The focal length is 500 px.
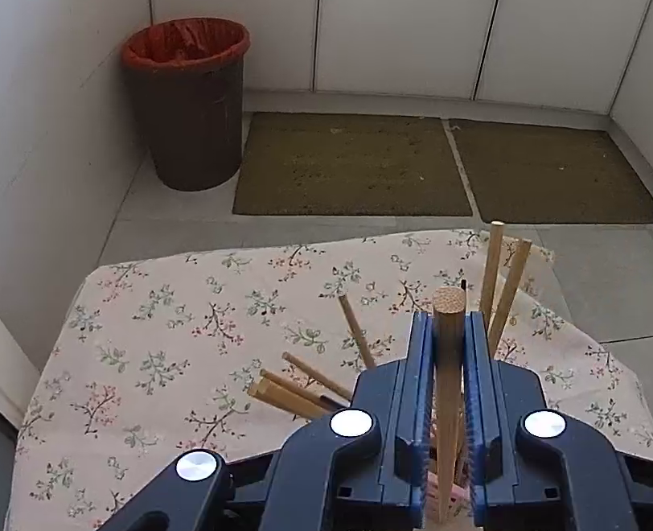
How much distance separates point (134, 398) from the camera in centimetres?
44.1

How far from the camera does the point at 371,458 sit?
0.079m

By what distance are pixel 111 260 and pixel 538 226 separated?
0.880m

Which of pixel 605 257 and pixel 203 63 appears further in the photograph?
pixel 605 257

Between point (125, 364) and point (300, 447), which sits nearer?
point (300, 447)

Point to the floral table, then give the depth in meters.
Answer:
(170, 365), 0.465 meters

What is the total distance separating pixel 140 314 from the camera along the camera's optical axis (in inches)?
19.79

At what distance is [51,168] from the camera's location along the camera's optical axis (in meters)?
0.701

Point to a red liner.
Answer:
[189, 44]

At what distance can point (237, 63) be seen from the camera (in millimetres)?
883

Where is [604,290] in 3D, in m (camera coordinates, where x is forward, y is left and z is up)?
(0.860, -0.535, -0.059)

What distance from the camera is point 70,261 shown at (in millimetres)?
787

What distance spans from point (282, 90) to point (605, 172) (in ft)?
2.803

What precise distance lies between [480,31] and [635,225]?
593mm

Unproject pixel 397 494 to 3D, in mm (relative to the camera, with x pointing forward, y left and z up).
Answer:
(69, -9, -35)

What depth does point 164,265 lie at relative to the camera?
21.39 inches

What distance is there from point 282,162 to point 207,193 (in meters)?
0.190

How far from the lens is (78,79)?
0.743 meters

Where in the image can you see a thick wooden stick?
(449, 389)
